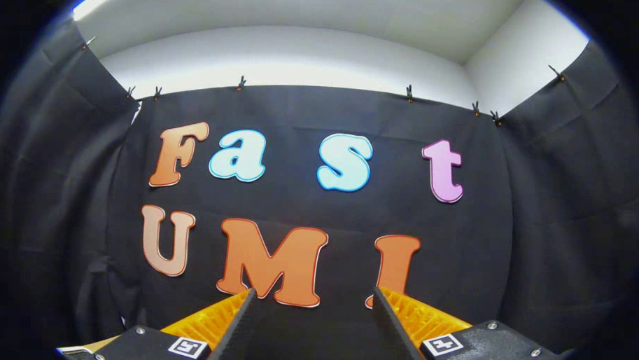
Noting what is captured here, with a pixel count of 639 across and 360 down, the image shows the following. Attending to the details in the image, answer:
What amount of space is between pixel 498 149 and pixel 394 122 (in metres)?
0.524

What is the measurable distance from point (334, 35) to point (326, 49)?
0.355 metres

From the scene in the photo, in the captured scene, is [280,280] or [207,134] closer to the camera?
[280,280]

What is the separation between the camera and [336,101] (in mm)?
923

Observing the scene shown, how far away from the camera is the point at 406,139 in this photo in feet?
2.678

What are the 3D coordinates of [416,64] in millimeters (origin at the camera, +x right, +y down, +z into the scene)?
(1075, -1504, 2091)

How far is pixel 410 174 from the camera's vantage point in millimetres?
755

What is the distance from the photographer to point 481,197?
722mm

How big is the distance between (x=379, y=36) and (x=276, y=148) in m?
2.503

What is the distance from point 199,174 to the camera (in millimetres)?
803

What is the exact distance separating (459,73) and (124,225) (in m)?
3.344

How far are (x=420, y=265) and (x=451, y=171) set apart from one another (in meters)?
0.407

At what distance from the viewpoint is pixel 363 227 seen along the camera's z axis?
69.6 cm

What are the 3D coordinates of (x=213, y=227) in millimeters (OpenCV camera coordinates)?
(-366, 185, 719)

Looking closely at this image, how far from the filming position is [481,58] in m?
1.665

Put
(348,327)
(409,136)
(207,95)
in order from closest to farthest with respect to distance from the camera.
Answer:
(348,327), (409,136), (207,95)

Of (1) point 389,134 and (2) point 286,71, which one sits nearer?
(1) point 389,134

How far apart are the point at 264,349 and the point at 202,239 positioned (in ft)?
1.690

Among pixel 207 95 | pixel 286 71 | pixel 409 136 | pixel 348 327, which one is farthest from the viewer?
pixel 286 71

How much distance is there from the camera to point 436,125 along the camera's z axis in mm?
856

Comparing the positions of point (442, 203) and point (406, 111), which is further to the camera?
point (406, 111)

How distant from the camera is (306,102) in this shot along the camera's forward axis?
92.5 cm

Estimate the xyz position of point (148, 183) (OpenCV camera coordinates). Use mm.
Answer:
(-757, -1, 812)
